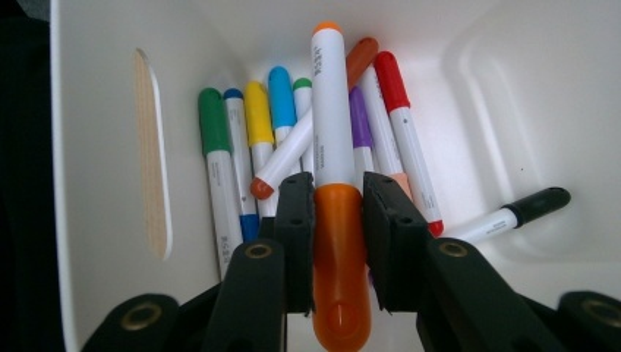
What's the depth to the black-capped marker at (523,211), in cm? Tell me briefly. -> Depth: 20.8 cm.
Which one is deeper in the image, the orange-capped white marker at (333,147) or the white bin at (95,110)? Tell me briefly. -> The orange-capped white marker.
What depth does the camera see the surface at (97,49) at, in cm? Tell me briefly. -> 9.5 cm from the camera.
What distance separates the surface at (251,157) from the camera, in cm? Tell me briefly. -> Roughly 21.5 cm from the viewpoint.
